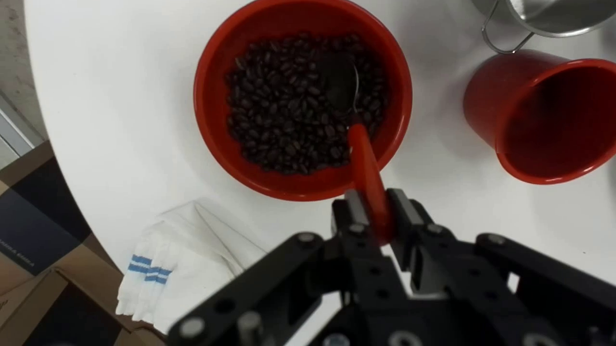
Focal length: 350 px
need distance the red cup located at <493, 96> to the red bowl located at <298, 191>
1: 6.3 inches 2: 3.4 inches 3: 1.8 inches
1: 6.3 inches
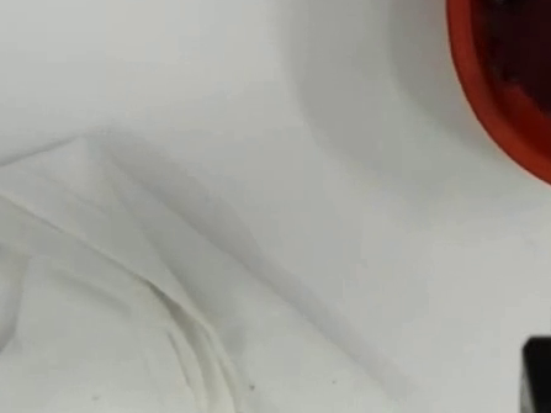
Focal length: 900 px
need distance the spot at pixel <5, 314> to the spot at pixel <422, 239>
1: 3.5 inches 2: 6.2 inches 3: 2.0 inches 4: 1.1 inches
2: 6.2 inches
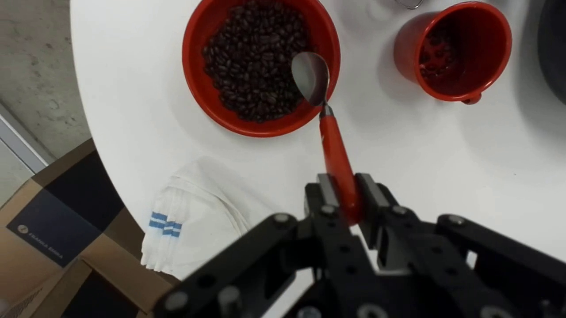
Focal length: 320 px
need distance the bowl located at <261, 129> to the spot at pixel <219, 135>
1: 3.1 inches 2: 1.5 inches
1: 3.1 inches
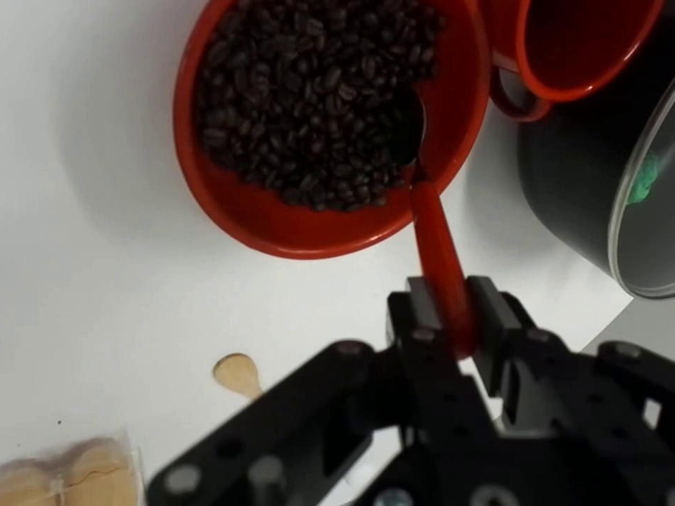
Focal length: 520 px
need distance the spoon located at <435, 232> to the red cup located at <592, 41>
1: 1.9 inches 2: 3.6 inches 3: 6.9 inches
3: 6.9 inches
